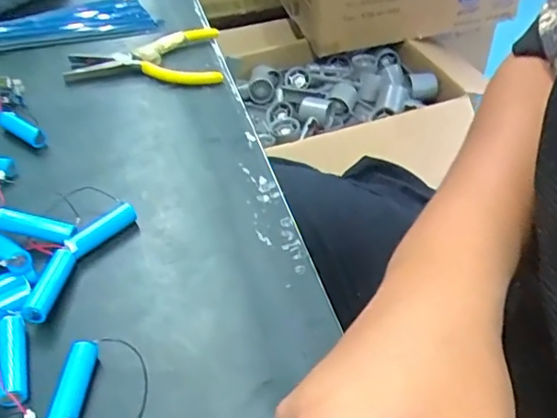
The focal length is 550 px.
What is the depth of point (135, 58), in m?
0.525
